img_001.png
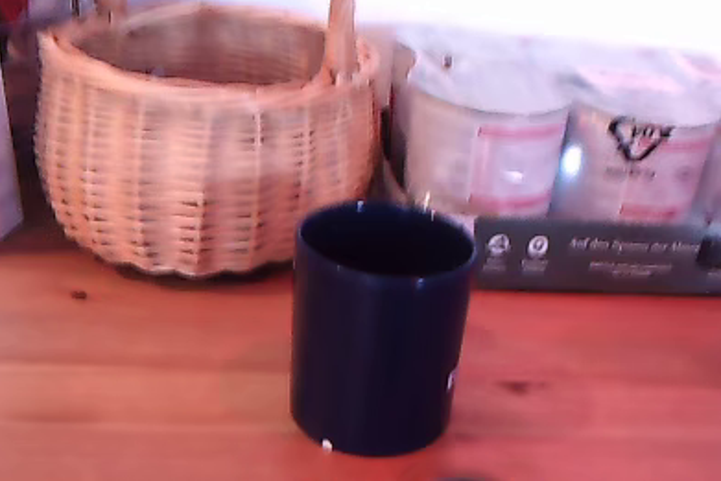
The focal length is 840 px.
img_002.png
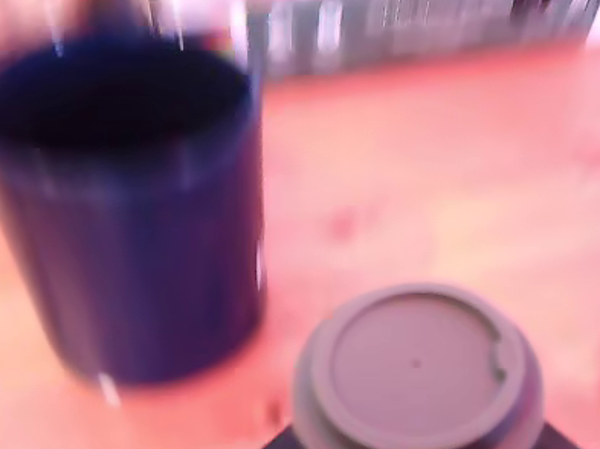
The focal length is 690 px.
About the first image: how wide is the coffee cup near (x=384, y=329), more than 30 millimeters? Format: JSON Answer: {"answer": true}
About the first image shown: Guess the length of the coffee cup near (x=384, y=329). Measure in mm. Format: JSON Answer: {"answer_mm": 122}
